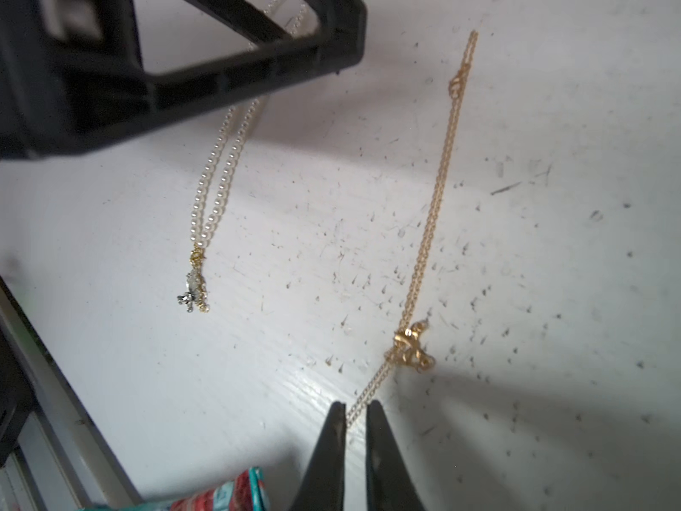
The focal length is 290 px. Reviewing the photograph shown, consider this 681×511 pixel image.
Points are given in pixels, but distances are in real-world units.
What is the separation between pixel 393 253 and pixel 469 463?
0.079 m

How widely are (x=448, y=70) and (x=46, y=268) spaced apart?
36.4 cm

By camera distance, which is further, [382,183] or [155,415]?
[155,415]

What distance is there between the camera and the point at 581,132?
0.107 metres

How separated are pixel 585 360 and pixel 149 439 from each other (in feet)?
0.710

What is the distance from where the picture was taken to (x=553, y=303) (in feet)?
0.324

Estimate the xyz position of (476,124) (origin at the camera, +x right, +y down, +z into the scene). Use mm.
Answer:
(62, -55, 126)

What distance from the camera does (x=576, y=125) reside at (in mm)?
108

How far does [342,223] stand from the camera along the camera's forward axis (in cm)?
14.6

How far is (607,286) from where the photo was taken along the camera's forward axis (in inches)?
3.66

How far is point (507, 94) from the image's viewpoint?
0.123 m

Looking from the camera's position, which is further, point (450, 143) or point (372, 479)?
point (450, 143)

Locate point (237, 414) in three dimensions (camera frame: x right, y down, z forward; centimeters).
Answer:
(-5.2, 7.5, 14.8)

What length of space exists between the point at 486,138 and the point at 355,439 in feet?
0.436

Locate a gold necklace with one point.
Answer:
(436,198)

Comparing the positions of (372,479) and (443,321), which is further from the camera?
(443,321)

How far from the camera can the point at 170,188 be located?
22.0 cm

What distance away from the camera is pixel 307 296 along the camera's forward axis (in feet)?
0.476
